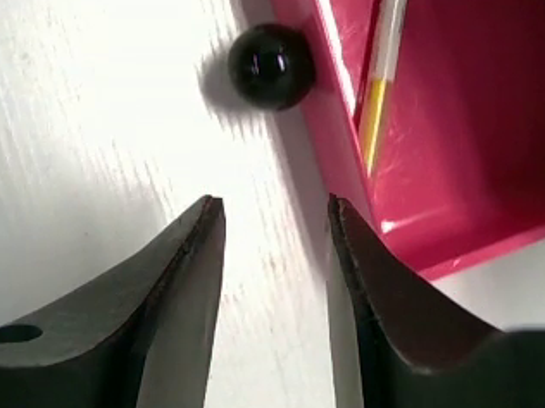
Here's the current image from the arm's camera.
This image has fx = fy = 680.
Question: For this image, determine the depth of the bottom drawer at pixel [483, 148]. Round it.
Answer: approximately 11in

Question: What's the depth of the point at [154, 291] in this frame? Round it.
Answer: approximately 4in

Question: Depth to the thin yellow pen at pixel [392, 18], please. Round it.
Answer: approximately 10in

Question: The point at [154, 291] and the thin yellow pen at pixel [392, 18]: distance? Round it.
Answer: approximately 7in

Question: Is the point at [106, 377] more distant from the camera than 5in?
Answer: no

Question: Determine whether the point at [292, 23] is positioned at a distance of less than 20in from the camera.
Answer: yes

